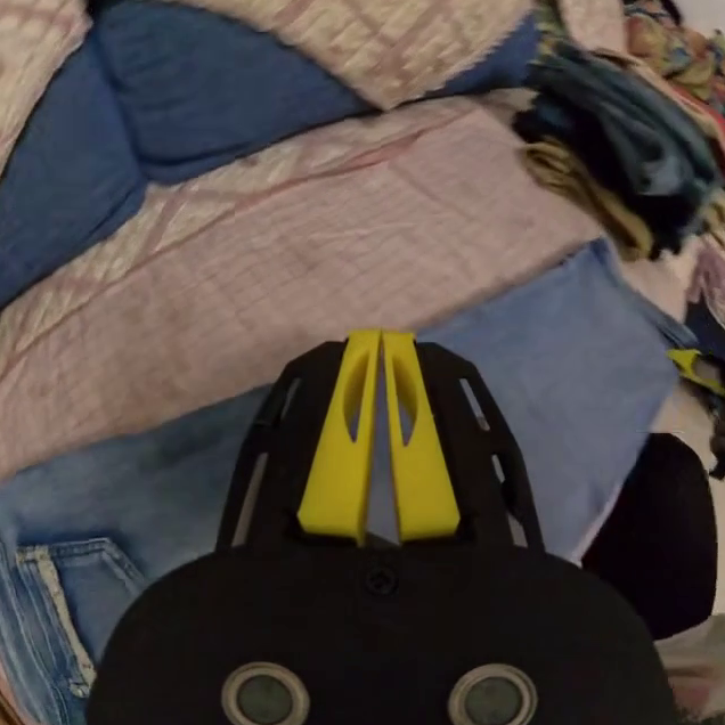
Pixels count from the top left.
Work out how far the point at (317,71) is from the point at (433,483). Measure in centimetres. 62.2 cm.
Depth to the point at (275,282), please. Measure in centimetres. 39.9 cm.
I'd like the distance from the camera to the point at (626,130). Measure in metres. 0.395 m.
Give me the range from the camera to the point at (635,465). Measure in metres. 0.361 m.
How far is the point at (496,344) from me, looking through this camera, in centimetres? 37.8 cm.
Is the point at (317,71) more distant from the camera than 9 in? Yes.
